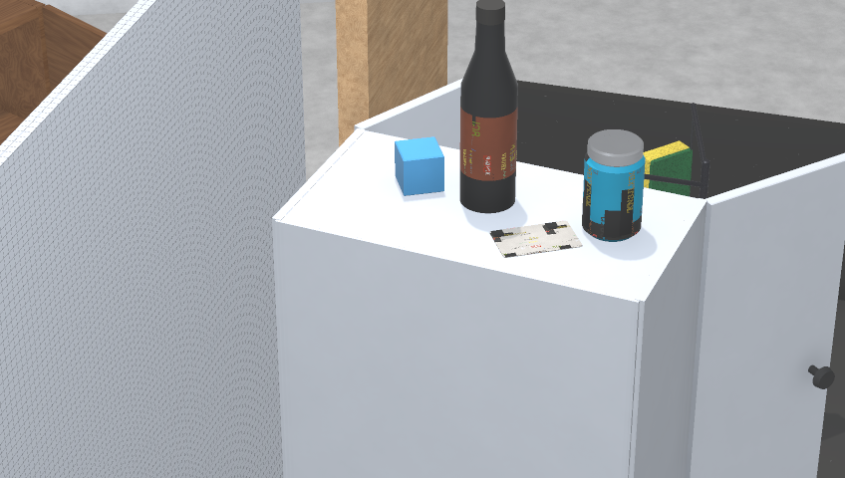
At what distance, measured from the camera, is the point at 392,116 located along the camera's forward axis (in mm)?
2463

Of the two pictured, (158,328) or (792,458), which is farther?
(158,328)

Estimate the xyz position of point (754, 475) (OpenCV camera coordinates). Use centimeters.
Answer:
(39.6, 28.2, 254.4)

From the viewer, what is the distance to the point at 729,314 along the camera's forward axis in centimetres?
238.7

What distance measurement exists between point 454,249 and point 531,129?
95.6 cm

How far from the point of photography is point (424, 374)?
228.2 cm

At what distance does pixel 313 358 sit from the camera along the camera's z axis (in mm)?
2335

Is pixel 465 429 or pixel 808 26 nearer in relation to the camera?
pixel 465 429

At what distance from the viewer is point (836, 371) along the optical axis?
2.983m

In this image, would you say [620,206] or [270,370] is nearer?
[620,206]

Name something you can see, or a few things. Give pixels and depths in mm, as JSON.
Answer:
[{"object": "jar", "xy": [613, 185], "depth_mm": 2182}, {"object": "block", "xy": [420, 166], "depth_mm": 2289}]

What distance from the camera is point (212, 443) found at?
3081mm

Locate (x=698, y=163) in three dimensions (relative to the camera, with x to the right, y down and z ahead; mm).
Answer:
(399, -109, 3093)

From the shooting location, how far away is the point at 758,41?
5604mm

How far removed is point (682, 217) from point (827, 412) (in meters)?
0.738

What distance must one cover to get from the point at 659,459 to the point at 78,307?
713 mm

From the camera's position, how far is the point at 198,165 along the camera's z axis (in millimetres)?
2857

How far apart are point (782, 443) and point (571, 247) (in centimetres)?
49.1
